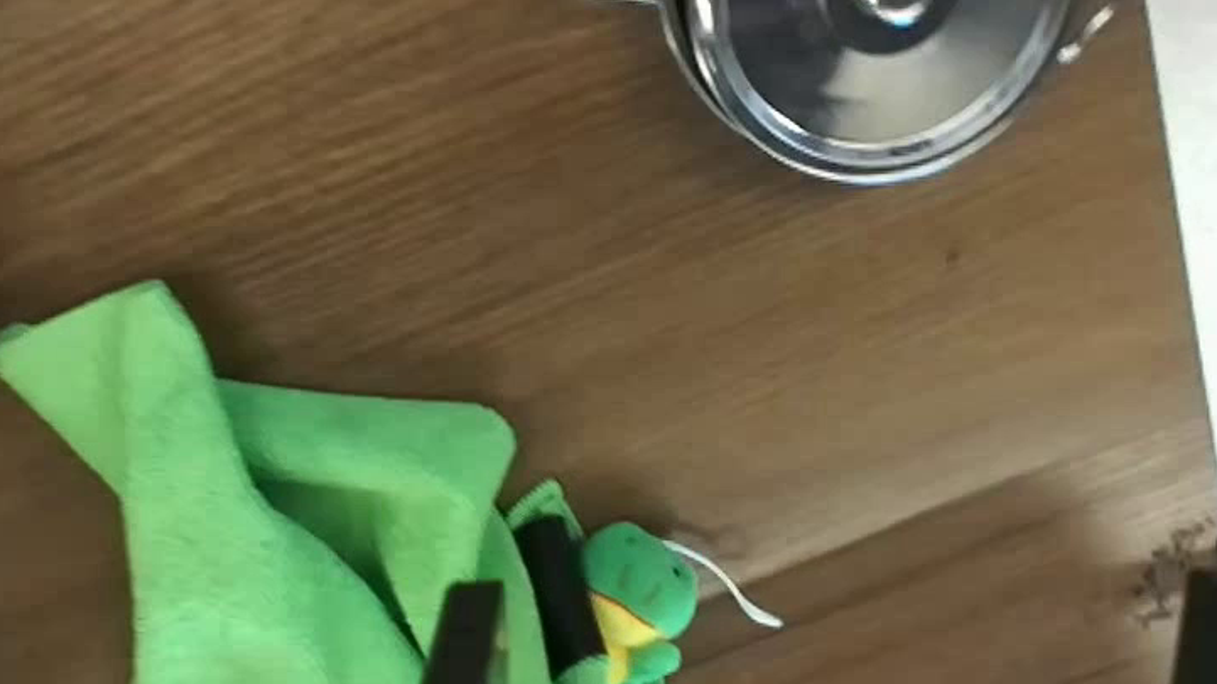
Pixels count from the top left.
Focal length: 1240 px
1. Do you know how wide the green plush toy is? No need to be exact.
~3 cm
2. What does the green plush toy measure lengthwise? No need to be exact.
~5 cm
